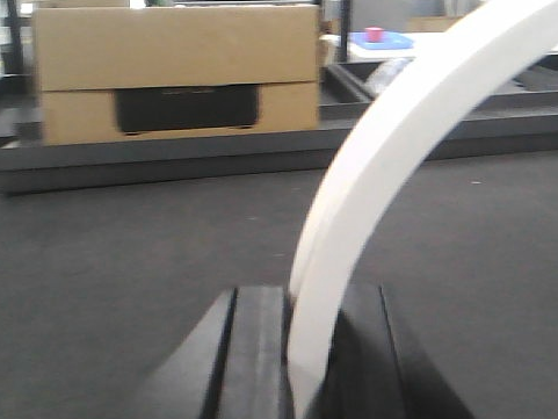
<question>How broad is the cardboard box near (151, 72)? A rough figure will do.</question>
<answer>21 centimetres</answer>
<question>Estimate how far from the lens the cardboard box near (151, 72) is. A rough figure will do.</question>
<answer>93 centimetres</answer>
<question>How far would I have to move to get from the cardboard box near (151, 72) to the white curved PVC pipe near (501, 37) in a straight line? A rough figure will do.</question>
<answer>90 centimetres</answer>
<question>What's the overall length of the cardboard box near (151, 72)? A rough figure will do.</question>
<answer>45 centimetres</answer>
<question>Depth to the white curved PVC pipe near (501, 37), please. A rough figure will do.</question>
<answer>8 centimetres</answer>
